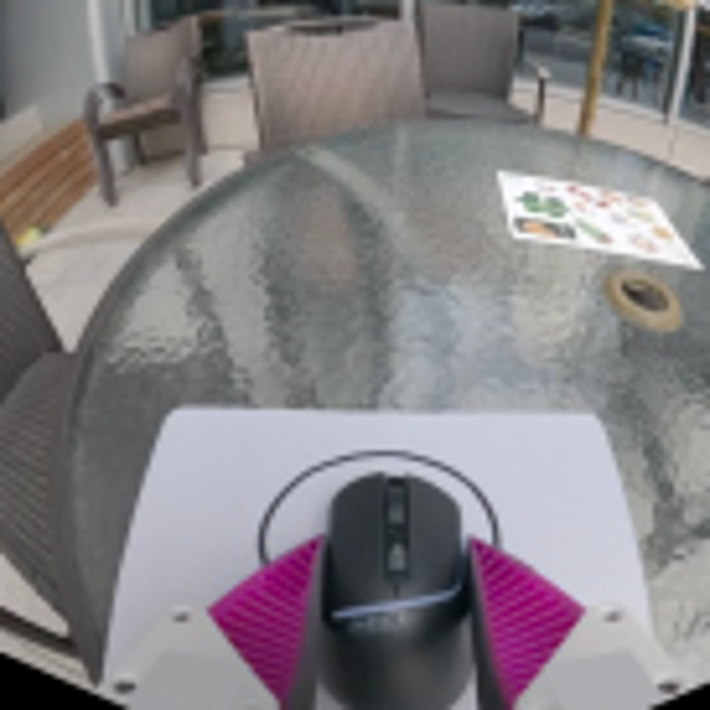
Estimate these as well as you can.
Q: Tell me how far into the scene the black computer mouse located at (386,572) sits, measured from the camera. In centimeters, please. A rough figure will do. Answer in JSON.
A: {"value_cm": 15}
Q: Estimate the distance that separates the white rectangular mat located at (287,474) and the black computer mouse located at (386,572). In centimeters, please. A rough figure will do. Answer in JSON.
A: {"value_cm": 10}
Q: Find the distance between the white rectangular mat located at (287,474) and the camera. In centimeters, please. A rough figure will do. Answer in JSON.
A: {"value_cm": 24}
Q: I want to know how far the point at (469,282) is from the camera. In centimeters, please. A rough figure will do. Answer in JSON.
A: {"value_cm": 35}
